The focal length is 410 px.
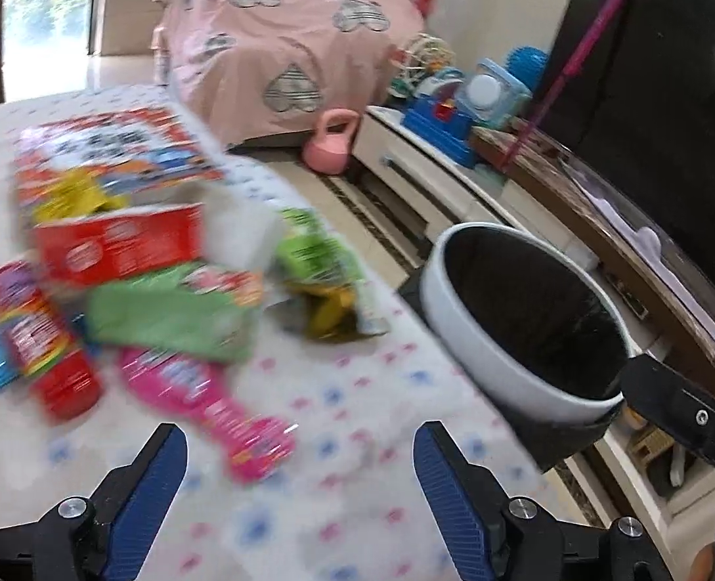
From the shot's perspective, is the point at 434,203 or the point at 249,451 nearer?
the point at 249,451

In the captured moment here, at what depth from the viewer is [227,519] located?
148mm

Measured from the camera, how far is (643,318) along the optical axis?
2.706 ft

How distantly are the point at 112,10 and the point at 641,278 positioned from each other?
365.9 centimetres

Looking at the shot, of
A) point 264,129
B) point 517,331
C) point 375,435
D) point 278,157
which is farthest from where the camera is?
point 278,157

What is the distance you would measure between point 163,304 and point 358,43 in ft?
4.622

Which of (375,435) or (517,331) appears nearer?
(375,435)

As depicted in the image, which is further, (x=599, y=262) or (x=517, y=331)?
(x=599, y=262)

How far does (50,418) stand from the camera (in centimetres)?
14.5

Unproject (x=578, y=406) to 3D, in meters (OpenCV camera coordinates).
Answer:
(0.148, 0.071, 0.230)

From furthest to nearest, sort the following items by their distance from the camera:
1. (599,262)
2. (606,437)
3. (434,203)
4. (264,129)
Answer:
(264,129), (434,203), (599,262), (606,437)

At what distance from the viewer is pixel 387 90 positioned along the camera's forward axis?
4.594ft

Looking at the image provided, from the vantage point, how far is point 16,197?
0.801 feet

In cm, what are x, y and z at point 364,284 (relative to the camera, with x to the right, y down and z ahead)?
(0.5, -0.4, 28.8)

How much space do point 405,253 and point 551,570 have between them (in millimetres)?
1244

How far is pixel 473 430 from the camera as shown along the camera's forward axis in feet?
0.739

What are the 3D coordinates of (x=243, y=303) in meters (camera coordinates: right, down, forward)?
(-0.055, 0.006, 0.189)

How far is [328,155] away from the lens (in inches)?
57.74

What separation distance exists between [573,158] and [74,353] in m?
1.216

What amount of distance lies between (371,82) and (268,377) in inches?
56.26

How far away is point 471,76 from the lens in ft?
4.019

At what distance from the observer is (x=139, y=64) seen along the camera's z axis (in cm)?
242.4

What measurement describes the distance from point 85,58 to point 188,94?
2300mm
